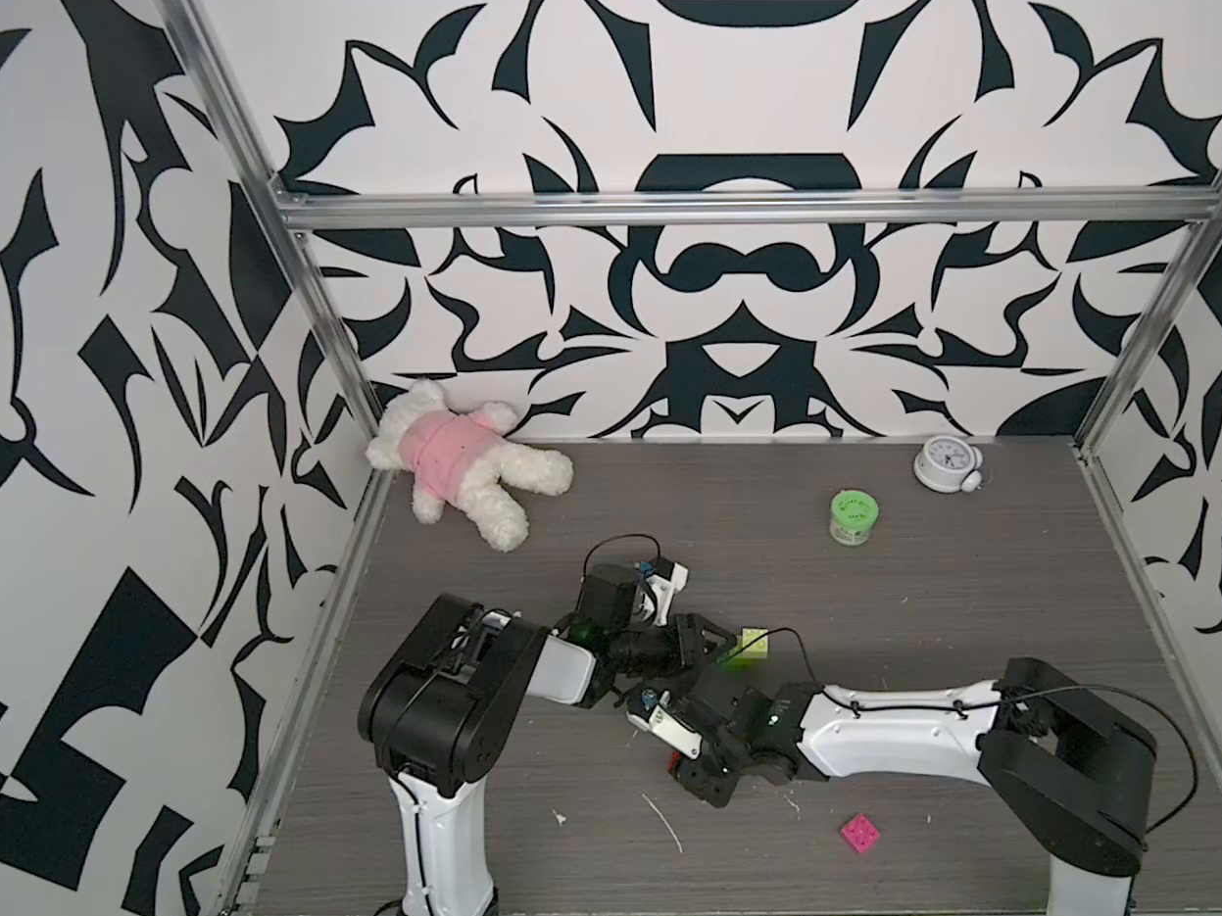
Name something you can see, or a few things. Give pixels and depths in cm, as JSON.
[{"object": "green lidded jar", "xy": [854, 511], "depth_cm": 108.0}, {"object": "small white alarm clock", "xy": [950, 463], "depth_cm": 115.6}, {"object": "pink lego brick", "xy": [859, 834], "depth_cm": 82.1}, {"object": "white plush toy pink shirt", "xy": [452, 456], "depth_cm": 108.0}]
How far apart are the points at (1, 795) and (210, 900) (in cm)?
32.7
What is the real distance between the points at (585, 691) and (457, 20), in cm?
72.4
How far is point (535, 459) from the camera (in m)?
1.135
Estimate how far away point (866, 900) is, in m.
0.801
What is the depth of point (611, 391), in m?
1.201
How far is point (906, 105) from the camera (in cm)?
87.2
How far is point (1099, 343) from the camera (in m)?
1.138
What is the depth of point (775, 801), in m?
0.869
